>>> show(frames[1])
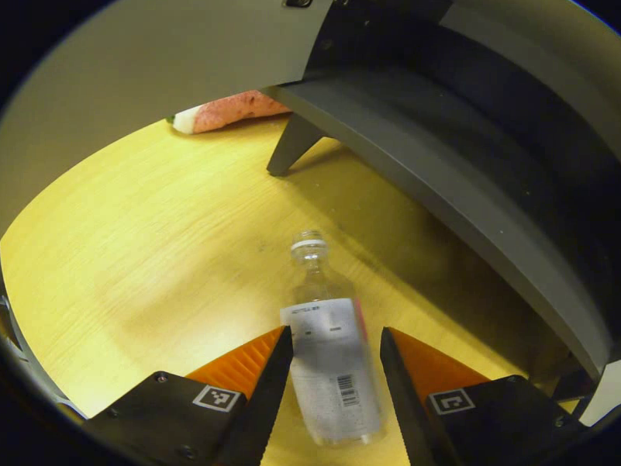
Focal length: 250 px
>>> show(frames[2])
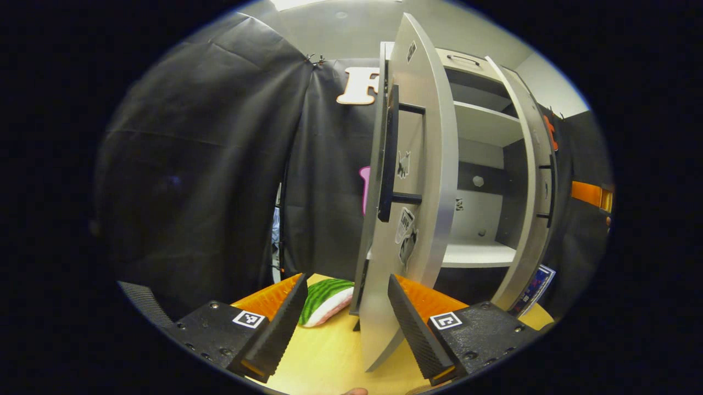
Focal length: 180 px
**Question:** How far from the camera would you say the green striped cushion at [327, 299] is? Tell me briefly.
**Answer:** Roughly 45.9 centimetres.

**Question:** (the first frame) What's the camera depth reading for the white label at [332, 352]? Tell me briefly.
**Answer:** Roughly 13.8 centimetres from the viewpoint.

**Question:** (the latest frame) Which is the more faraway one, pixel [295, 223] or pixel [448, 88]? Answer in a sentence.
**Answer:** That's pixel [295, 223].

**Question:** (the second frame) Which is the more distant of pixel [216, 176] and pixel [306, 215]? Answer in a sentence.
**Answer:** It's pixel [306, 215].

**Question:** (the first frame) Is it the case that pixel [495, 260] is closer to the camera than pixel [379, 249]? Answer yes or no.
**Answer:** Yes.

